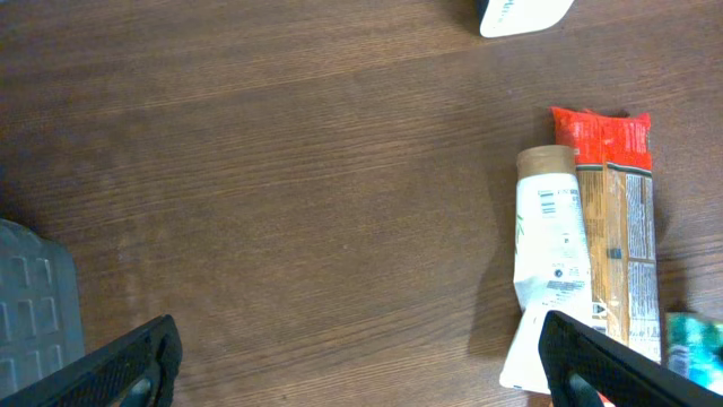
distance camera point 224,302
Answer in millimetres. 333 millimetres
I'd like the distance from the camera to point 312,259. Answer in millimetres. 342 millimetres
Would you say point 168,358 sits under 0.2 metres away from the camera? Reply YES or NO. YES
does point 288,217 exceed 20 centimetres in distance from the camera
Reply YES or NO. YES
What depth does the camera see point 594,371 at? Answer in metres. 0.070 metres
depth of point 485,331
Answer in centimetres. 33.6 centimetres
